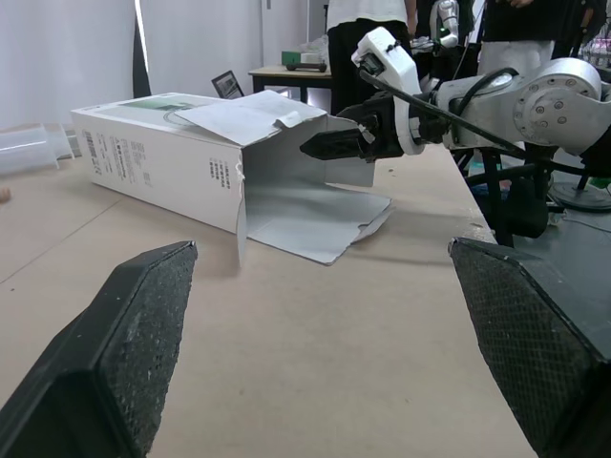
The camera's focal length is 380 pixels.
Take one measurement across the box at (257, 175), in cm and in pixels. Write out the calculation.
Actual span ≈ 33.1 cm
Edge pixels: (88, 168), (371, 181)
Span in pixels = sqrt((371 - 88)^2 + (181 - 168)^2) = 283 px
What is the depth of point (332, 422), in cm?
18.6
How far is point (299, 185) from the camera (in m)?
0.443
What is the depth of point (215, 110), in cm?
35.7
